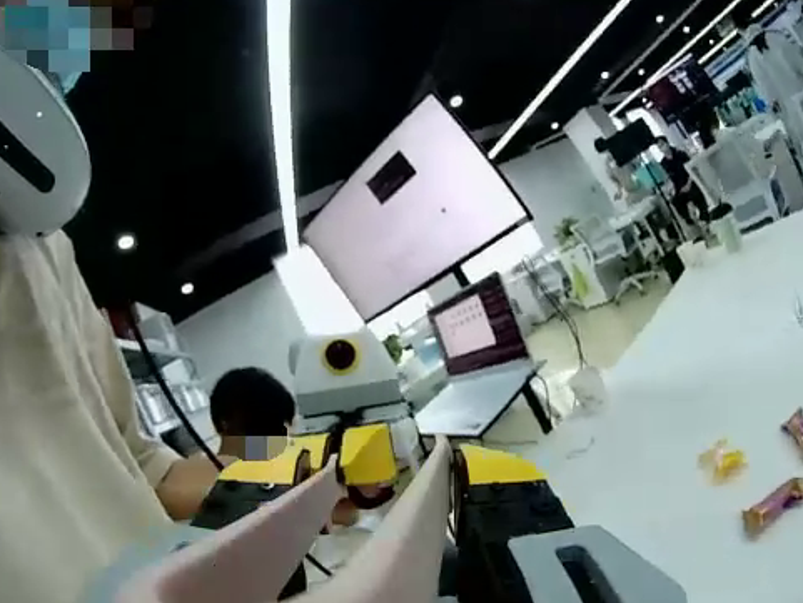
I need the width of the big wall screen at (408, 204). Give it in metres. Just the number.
0.34

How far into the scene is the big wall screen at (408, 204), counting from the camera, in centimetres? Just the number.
83

